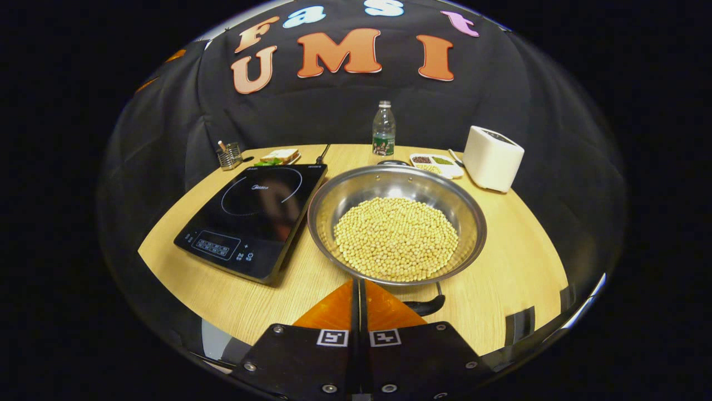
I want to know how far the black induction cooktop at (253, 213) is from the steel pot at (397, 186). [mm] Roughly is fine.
274 mm
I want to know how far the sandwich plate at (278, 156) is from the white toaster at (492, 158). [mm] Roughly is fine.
624 mm
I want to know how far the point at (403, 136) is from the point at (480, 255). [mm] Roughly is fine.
676 mm
